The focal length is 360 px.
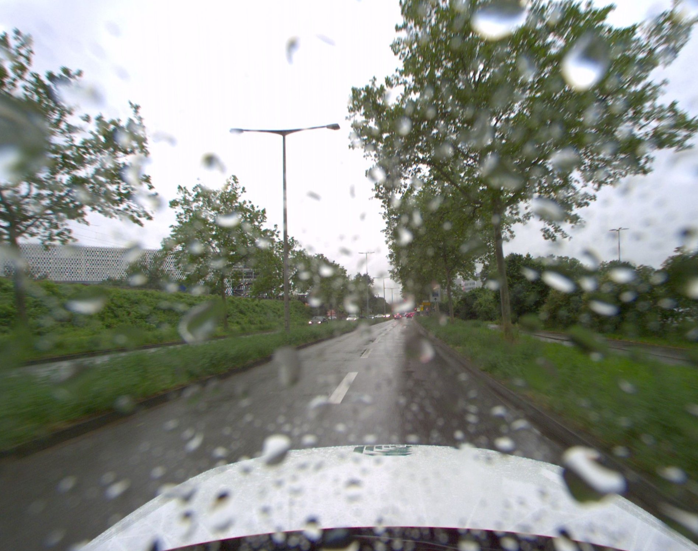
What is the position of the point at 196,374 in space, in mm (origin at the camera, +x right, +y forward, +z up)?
(-3185, 7685, -2091)

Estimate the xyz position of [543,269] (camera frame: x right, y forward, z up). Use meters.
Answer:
(17.36, 30.68, 0.54)

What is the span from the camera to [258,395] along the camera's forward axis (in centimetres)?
657

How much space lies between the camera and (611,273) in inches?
687

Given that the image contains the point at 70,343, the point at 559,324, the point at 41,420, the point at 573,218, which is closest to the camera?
the point at 41,420

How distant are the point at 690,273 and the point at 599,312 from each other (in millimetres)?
5816

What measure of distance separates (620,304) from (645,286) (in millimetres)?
1770

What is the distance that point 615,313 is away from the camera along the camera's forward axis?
17.2 metres

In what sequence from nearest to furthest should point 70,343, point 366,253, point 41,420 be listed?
point 41,420 < point 70,343 < point 366,253

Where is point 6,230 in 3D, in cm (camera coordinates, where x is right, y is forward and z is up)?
(-1426, 1647, 176)

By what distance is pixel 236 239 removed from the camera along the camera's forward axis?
92.2 ft

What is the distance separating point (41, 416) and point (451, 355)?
9.94 meters

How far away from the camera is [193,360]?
7.83 meters

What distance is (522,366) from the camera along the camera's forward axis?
6282mm

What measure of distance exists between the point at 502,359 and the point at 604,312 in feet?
50.2

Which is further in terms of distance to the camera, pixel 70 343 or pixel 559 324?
pixel 559 324

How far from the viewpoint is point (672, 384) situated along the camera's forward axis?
4.25 m

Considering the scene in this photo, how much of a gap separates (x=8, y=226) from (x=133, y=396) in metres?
16.6

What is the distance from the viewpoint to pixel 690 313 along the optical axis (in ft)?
41.3

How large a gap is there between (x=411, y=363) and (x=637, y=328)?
1341cm

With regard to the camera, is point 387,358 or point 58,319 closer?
point 387,358

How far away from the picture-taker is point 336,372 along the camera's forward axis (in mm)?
8804

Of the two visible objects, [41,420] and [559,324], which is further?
[559,324]
